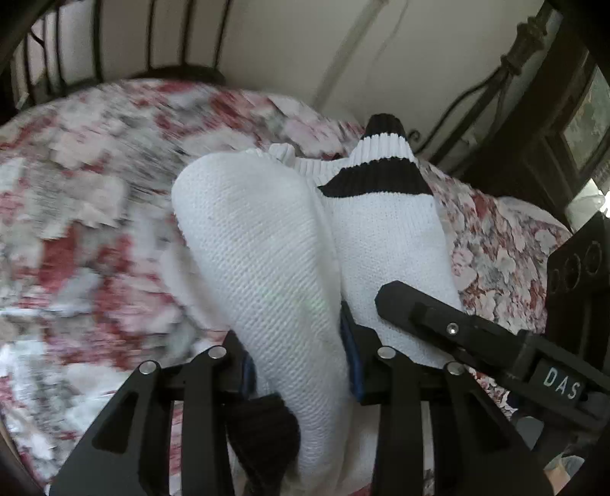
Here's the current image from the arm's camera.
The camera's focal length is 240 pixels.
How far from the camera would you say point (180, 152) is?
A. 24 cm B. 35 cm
A. 24 cm
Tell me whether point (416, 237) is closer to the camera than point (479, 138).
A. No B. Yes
B. Yes
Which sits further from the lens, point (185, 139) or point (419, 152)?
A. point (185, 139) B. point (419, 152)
B. point (419, 152)
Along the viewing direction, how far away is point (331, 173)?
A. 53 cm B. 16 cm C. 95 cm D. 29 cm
B. 16 cm
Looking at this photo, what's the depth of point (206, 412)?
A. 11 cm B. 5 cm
B. 5 cm
